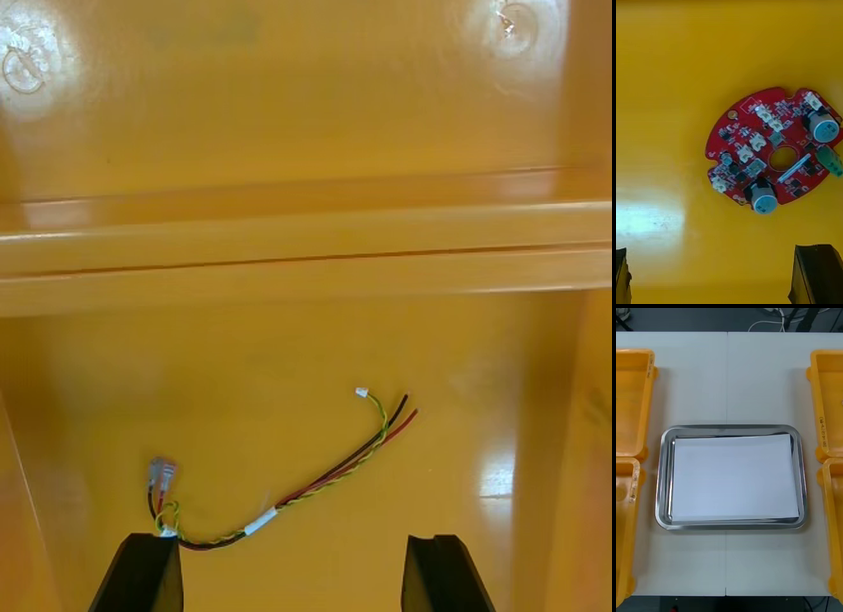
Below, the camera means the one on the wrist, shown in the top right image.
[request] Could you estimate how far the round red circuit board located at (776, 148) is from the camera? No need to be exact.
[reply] In camera coordinates, the round red circuit board located at (776, 148) has a depth of 25 centimeters.
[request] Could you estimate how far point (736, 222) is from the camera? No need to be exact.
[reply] In camera coordinates, point (736, 222) has a depth of 28 centimeters.
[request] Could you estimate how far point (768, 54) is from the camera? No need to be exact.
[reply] In camera coordinates, point (768, 54) has a depth of 22 centimeters.
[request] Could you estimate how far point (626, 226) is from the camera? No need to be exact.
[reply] In camera coordinates, point (626, 226) has a depth of 28 centimeters.
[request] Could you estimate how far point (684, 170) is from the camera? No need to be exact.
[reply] In camera coordinates, point (684, 170) has a depth of 26 centimeters.
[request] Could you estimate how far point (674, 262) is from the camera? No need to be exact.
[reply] In camera coordinates, point (674, 262) has a depth of 30 centimeters.
